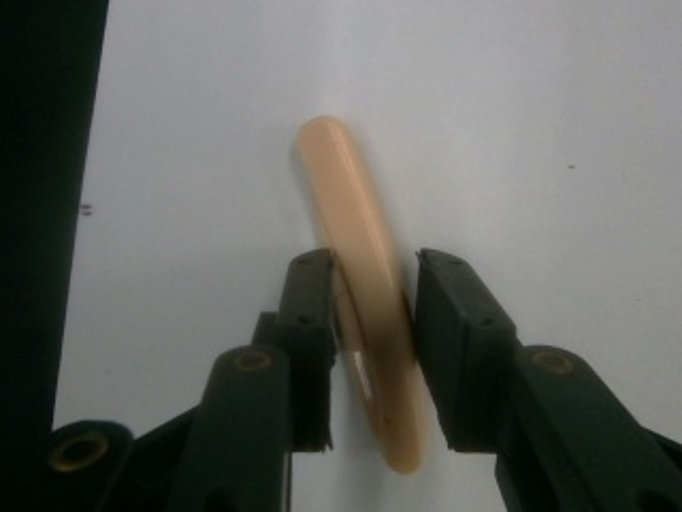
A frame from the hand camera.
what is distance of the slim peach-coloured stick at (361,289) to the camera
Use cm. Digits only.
9.3
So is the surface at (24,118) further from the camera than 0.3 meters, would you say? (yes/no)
no
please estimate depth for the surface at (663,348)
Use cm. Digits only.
11.1
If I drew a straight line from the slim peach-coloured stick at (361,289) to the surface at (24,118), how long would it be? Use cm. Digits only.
9.4
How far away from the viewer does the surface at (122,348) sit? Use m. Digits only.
0.112
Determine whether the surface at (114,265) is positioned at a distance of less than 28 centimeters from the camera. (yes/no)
yes
